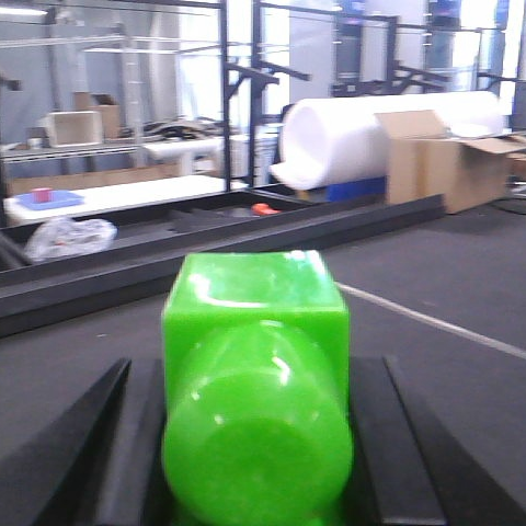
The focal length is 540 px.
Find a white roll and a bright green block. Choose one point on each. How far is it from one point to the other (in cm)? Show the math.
White roll: at (333, 137), depth ~ 189.7 cm
Bright green block: at (258, 441), depth ~ 9.1 cm
Offset in the image plane ~ 49.5 cm
Depth offset = 189.7 - 9.1 = 180.6 cm
Distance = sqrt(offset in the image plane**2 + depth offset**2) = sqrt(49.5**2 + 180.6**2) = 187.3 cm
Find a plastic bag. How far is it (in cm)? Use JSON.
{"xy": [60, 236], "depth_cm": 168.0}
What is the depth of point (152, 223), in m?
2.037
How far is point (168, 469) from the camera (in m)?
0.095
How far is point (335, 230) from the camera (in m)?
1.457
